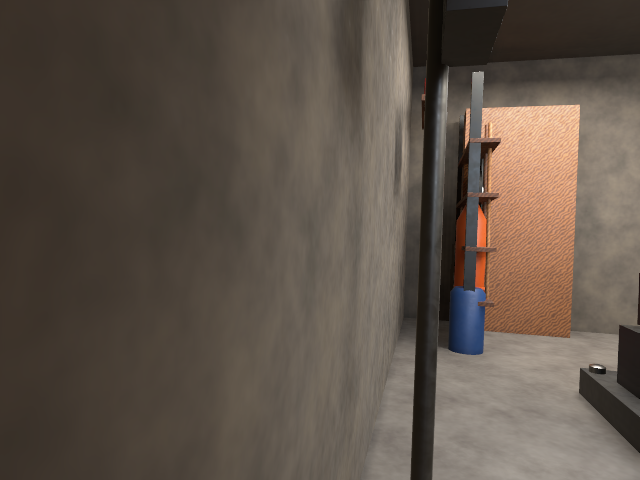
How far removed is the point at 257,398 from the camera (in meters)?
0.629

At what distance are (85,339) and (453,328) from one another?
402.6cm

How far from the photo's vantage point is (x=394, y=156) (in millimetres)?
3036

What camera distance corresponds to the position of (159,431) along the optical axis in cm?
39.3

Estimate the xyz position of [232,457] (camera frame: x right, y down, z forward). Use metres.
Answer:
(-0.113, 0.282, 0.551)

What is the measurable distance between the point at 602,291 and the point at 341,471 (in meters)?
4.960

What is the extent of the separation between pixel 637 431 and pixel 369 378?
143.9 centimetres

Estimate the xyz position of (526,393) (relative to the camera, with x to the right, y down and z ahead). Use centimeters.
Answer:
(143.5, 106.7, 295.5)

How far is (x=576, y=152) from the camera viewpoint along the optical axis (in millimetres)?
4727

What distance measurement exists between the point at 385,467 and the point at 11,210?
2.051 meters

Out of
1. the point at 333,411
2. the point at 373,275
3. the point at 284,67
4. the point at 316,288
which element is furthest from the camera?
the point at 373,275

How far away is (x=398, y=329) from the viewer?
447.8cm

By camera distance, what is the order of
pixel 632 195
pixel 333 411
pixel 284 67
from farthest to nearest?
pixel 632 195
pixel 333 411
pixel 284 67

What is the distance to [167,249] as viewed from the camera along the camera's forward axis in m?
0.394

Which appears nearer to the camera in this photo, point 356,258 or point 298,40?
point 298,40

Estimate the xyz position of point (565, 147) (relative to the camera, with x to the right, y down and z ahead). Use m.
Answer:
(2.745, -1.034, 4.754)

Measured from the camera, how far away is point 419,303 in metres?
1.367

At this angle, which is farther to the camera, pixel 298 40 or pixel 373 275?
pixel 373 275

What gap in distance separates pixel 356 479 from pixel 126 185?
5.713ft

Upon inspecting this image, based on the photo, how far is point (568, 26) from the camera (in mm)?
4402

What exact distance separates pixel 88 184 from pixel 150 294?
11.4 cm

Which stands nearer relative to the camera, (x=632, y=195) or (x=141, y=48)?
(x=141, y=48)

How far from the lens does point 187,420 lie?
17.31 inches
